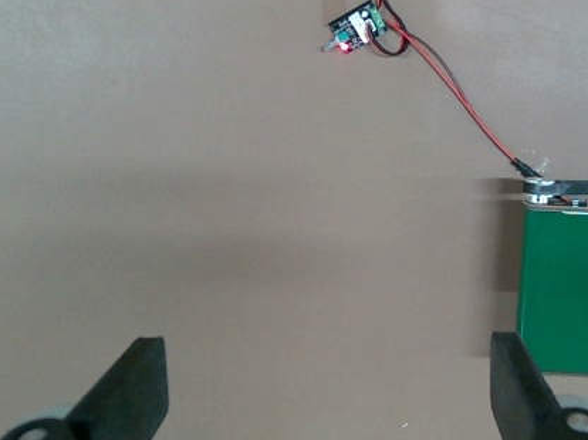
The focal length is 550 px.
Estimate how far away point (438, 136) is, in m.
0.556
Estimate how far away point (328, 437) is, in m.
0.583
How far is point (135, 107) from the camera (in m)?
0.561
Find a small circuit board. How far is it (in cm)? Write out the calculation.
Position in the image: (354, 30)
Endpoints: (324, 46), (379, 16)
Span in the image = sqrt((379 - 324)**2 + (46 - 16)**2) = 63 px
Real span ~ 6.2 cm
Depth = focal length * real span / span in the image = 550 * 6.2 / 63 = 54.1 cm
